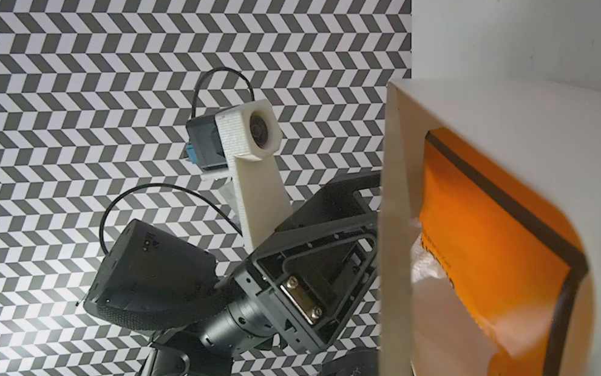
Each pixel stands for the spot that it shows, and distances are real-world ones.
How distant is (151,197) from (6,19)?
0.264 m

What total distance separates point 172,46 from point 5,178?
0.300 metres

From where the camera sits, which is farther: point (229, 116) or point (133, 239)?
point (133, 239)

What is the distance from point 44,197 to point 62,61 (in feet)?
0.614

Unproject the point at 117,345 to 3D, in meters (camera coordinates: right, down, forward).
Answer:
(-0.298, 0.249, 0.732)

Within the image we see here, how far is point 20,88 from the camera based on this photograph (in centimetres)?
61.9

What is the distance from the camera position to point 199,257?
0.322m

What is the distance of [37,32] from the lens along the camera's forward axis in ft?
1.962

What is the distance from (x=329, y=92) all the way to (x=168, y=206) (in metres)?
0.293

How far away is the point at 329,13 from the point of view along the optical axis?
1.915ft

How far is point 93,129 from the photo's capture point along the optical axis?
633 mm

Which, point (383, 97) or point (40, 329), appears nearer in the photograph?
point (383, 97)

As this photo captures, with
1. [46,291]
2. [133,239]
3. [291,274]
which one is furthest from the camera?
[46,291]

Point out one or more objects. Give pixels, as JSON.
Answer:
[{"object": "orange pack", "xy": [485, 239]}]

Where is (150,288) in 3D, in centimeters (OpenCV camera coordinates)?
(-9.7, 6.5, 29.3)

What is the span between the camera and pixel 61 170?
2.135ft

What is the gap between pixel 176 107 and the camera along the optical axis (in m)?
0.619

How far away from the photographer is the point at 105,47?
602 millimetres
